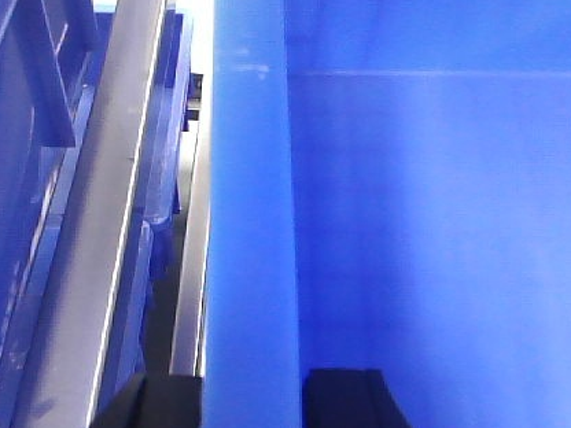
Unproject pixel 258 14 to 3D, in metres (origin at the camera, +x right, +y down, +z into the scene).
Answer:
(-0.006, -0.048, 0.162)

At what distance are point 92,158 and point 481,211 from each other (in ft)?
0.757

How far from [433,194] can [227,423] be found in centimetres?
23.0

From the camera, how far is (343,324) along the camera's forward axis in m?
0.298

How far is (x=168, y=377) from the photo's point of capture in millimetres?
103

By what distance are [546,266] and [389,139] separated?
0.284ft

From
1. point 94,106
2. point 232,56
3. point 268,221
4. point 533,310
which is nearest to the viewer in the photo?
point 268,221

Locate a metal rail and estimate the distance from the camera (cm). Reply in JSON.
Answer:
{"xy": [114, 195], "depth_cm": 39.3}

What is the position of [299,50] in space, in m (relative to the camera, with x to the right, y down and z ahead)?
(0.007, -0.084, 0.348)

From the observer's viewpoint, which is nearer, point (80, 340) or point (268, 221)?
point (268, 221)

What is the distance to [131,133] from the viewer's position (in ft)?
1.393

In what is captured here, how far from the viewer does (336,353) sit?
279 millimetres

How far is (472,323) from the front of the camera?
28.0 cm

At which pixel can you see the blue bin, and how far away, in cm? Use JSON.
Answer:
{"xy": [478, 265], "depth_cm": 29.0}

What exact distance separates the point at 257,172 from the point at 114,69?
1.197ft

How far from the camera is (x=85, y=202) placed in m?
0.387

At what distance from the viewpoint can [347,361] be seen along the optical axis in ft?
0.920

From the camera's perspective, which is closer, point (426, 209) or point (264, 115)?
point (264, 115)

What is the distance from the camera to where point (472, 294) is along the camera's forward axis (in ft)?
0.940
